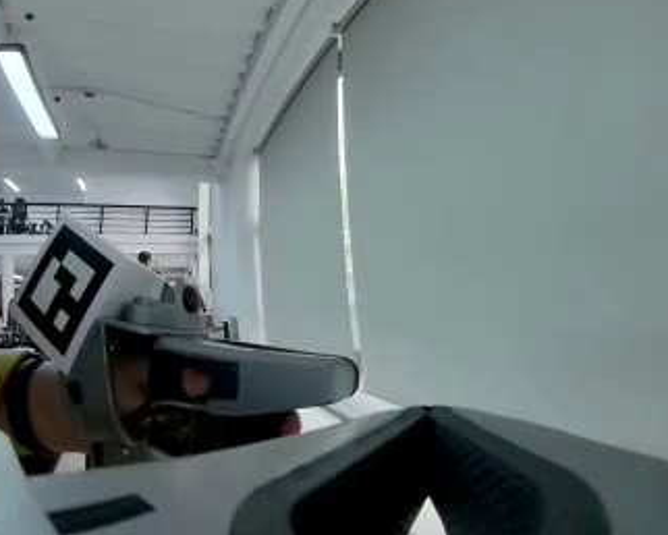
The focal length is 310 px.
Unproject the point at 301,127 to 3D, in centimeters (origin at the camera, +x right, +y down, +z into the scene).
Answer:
(-24.2, -90.2, 199.2)

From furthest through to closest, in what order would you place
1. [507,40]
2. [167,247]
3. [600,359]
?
1. [167,247]
2. [507,40]
3. [600,359]

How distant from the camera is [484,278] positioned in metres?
0.761

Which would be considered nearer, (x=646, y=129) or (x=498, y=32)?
(x=646, y=129)

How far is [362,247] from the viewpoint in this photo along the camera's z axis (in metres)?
1.324

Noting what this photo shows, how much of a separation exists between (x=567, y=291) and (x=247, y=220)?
2829 millimetres

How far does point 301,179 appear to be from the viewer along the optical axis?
6.415 feet

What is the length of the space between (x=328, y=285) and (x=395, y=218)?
633 mm

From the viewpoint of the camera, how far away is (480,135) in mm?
750

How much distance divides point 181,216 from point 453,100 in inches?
314.81

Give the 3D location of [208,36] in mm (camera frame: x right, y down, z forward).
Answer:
(-964, -1541, 1911)

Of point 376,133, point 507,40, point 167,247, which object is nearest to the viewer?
point 507,40

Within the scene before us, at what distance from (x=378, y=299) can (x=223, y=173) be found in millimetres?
3168

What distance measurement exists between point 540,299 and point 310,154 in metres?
1.572

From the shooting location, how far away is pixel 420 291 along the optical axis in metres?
1.002

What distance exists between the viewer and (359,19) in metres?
1.348

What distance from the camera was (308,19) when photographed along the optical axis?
151.1cm

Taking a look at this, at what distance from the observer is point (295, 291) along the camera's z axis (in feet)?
6.819

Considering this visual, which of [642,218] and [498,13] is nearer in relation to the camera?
[642,218]

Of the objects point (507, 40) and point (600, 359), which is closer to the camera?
point (600, 359)

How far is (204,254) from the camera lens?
23.721 feet

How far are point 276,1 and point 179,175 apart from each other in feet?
8.178

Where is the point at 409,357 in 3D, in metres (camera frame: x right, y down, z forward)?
(0.253, 0.321, 1.063)
